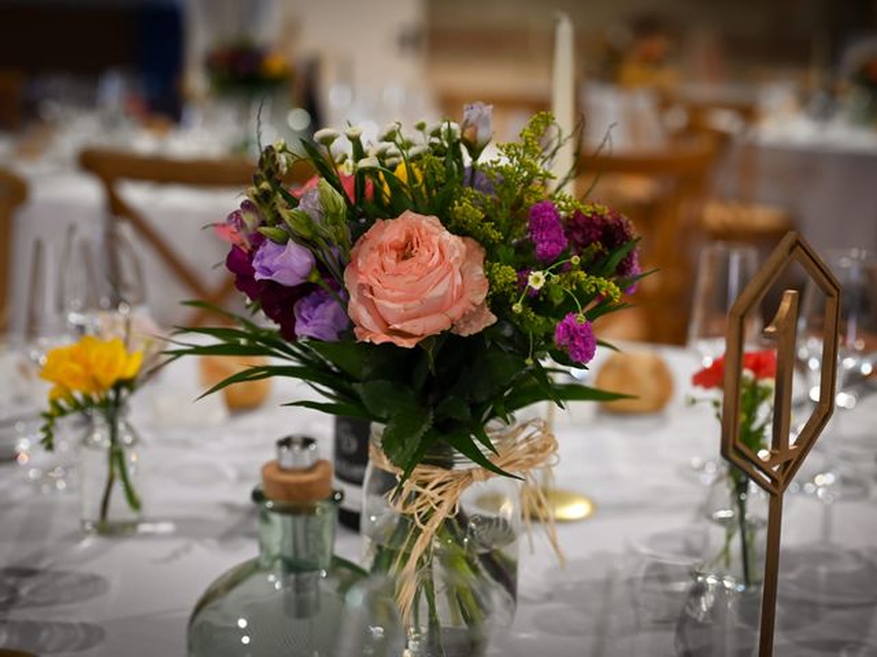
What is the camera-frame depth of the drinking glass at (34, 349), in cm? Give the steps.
Opposite edges: (47, 241), (45, 493)
Actual span parallel to the image plane ~ 29.5 cm
Span in pixels = sqrt((47 - 45)**2 + (493 - 241)**2) = 252 px
Focal length ~ 1070 px
Distance from the camera = focal length * actual span / span in pixels = 1070 * 29.5 / 252 = 125.3 cm
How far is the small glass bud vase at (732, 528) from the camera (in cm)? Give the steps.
Opposite edges: (739, 472), (727, 587)
Actual span parallel to the image plane ~ 9.9 cm
Span in pixels = sqrt((739 - 727)**2 + (587 - 472)**2) = 116 px
Distance from the camera = focal length * actual span / span in pixels = 1070 * 9.9 / 116 = 91.3 cm
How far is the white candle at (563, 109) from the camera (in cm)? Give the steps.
Opposite edges: (563, 13), (563, 179)
Actual span parallel to the image plane ~ 17.5 cm
Span in pixels = 179 - 13 = 166 px
Distance from the camera = focal length * actual span / span in pixels = 1070 * 17.5 / 166 = 112.8 cm
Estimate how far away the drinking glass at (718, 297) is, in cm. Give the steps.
Opposite edges: (708, 242), (708, 365)
Actual span parallel to the image plane ~ 13.6 cm
Span in pixels = 365 - 242 = 123 px
Distance from the camera = focal length * actual span / span in pixels = 1070 * 13.6 / 123 = 118.3 cm
